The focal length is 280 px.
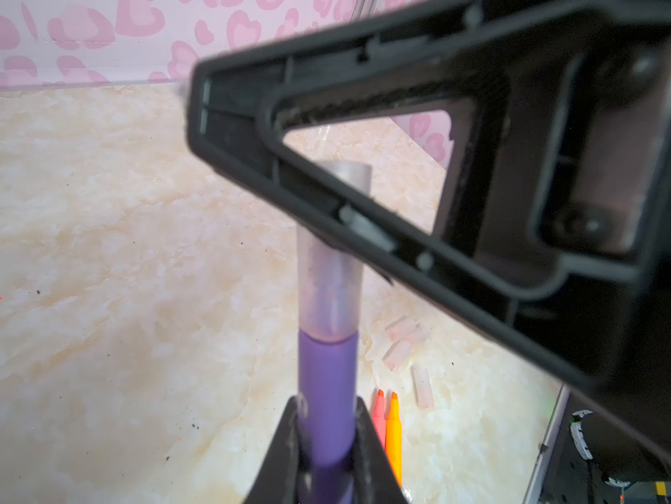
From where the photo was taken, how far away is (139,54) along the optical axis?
43.8 cm

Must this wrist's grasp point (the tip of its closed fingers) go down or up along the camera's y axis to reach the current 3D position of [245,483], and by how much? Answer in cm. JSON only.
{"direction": "down", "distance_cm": 12.0}

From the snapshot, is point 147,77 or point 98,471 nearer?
point 98,471

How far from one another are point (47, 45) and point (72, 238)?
0.956 ft

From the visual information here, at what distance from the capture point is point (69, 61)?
0.387 meters

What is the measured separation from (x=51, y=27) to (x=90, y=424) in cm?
46.6

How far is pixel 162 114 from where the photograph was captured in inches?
16.21

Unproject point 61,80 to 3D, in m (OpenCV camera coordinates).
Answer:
(-0.397, -0.232, 0.389)

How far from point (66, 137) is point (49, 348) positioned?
254 millimetres

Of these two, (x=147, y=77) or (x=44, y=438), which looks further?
(x=147, y=77)

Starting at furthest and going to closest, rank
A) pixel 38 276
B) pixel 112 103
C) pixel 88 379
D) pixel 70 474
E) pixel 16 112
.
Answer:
pixel 112 103, pixel 16 112, pixel 38 276, pixel 88 379, pixel 70 474

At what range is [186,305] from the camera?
276mm

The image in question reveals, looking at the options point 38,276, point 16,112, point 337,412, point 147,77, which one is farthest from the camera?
point 147,77

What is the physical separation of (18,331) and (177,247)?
0.450 feet

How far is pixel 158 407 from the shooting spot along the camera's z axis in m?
0.225

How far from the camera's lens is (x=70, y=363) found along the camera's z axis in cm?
21.9

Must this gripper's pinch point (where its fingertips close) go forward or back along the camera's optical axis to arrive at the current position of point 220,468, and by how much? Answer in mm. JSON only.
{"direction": "forward", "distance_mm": 125}

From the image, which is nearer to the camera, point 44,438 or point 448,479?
point 44,438

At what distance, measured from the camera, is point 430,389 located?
322 mm

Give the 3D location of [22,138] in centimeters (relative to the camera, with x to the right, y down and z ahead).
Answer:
(-36.4, -12.3, 31.1)

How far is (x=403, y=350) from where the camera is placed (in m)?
0.338

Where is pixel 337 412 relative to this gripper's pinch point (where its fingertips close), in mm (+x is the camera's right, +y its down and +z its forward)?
(5, -16, -28)

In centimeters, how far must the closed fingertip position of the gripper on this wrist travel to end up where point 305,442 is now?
2.4

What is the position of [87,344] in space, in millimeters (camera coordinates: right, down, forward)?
(-211, 73, 230)

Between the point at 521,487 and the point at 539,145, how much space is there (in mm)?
384

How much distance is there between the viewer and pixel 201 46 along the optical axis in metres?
0.492

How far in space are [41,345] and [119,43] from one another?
1.389ft
